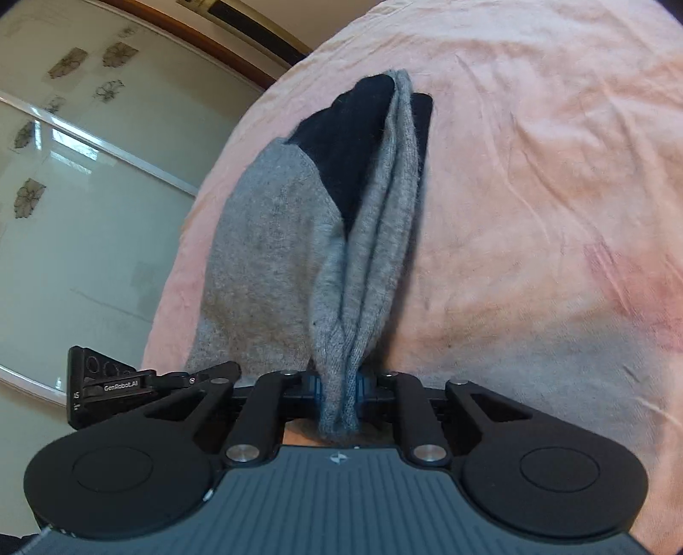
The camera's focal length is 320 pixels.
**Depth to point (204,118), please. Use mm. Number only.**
1087

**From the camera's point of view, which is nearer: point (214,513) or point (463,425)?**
point (214,513)

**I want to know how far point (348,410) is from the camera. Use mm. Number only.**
109

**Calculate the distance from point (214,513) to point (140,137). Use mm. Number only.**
1207

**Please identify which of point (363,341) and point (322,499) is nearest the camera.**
point (322,499)

